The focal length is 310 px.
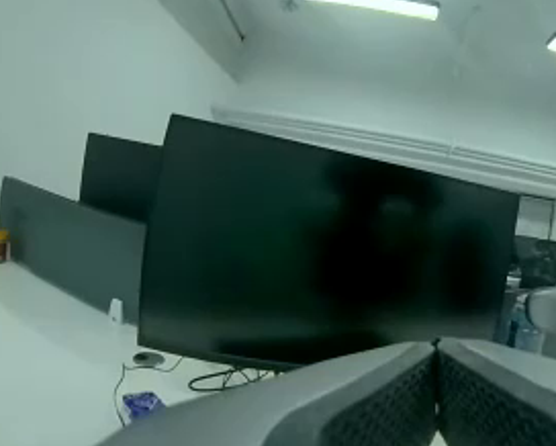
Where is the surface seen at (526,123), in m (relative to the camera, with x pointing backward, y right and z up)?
(-2.730, 2.855, 1.210)

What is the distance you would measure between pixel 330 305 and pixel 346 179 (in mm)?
202

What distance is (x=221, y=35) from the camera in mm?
3666

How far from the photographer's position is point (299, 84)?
378.3cm

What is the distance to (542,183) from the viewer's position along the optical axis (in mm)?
2717

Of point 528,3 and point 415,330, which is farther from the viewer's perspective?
point 528,3

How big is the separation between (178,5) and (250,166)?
126.36 inches

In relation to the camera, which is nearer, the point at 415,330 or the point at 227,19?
the point at 415,330

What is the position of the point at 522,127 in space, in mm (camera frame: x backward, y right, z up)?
(-2755, 2799, 1153)

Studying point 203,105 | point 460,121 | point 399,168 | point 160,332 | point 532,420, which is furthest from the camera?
point 203,105

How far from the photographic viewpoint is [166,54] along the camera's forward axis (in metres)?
2.892

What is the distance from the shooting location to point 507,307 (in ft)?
1.571

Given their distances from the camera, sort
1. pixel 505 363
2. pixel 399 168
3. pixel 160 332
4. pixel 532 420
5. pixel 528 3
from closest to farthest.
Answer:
pixel 532 420
pixel 505 363
pixel 399 168
pixel 160 332
pixel 528 3

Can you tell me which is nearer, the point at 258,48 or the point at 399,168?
the point at 399,168

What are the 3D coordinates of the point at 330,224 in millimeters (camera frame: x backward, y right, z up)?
(-482, 78, -2)

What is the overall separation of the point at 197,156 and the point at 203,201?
2.67 inches

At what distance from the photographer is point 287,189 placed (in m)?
0.486

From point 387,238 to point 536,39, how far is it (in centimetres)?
351.7

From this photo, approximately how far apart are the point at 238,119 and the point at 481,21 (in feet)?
10.085

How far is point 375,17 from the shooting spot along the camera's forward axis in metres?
3.009

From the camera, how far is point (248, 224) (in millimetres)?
497

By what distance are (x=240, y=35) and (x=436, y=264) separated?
4.510 m

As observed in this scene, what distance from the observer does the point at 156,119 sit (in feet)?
9.887
